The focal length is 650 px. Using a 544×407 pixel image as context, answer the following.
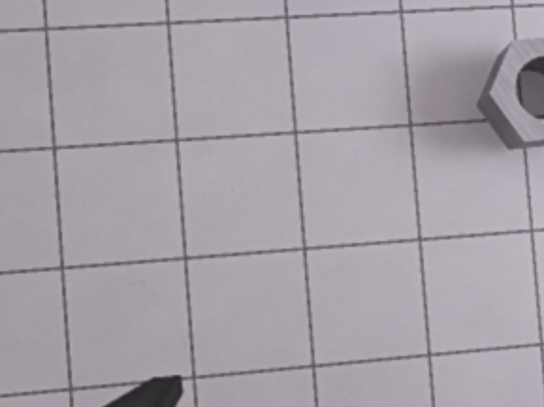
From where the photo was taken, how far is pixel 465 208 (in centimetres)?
25.2

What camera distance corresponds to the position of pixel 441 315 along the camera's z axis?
250 mm

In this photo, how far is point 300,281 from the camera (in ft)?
0.836

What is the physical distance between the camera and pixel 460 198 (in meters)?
0.253

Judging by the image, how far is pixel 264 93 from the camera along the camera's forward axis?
26.1 centimetres

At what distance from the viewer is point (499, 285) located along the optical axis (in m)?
0.249
